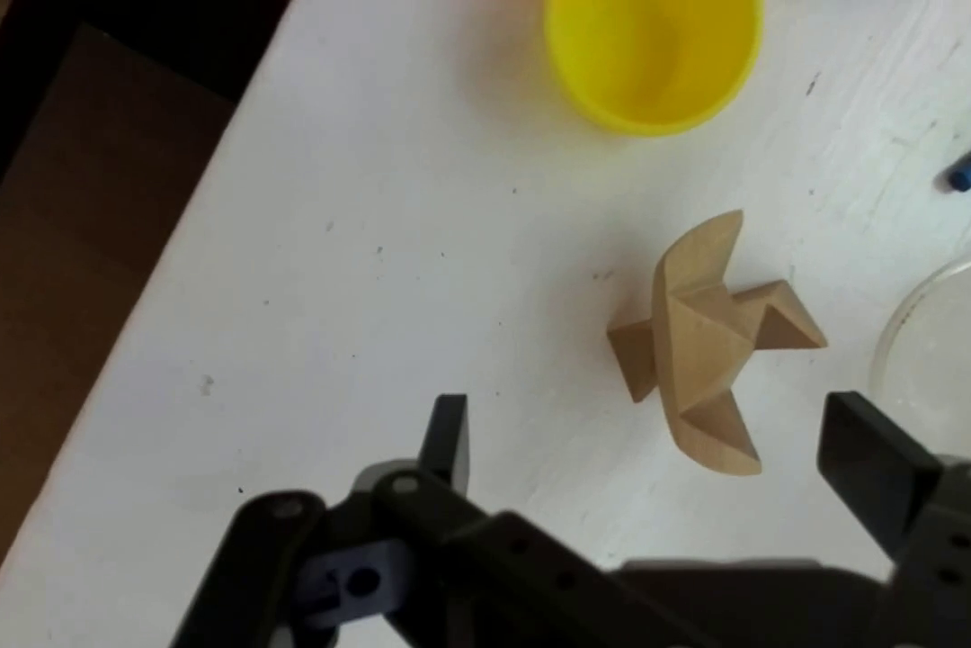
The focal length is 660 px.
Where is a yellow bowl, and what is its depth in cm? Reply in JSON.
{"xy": [654, 57], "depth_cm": 20.2}
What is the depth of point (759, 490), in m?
0.23
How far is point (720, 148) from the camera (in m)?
0.21
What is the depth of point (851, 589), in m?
0.09
